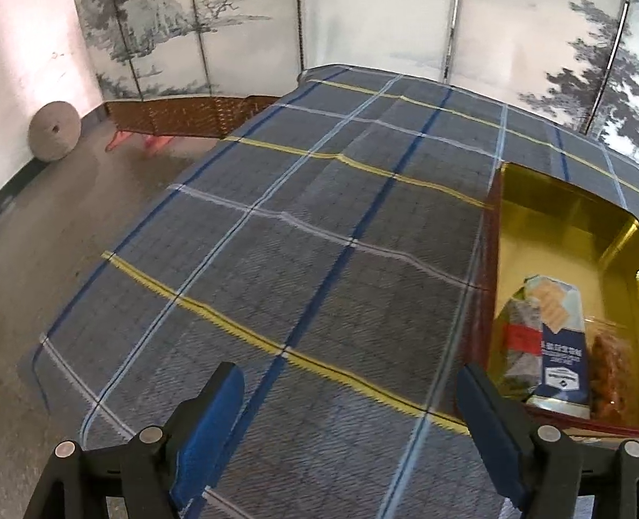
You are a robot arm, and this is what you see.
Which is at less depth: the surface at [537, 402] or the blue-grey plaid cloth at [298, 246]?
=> It's the surface at [537, 402].
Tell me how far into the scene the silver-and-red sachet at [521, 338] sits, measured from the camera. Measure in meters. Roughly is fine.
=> Roughly 0.17 m from the viewpoint.
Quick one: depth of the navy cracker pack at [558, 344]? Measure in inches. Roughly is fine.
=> About 7 in.
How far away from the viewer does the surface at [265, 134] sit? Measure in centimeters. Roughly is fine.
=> Approximately 40 cm.
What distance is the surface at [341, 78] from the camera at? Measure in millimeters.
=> 535 mm.
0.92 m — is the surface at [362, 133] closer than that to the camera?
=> Yes
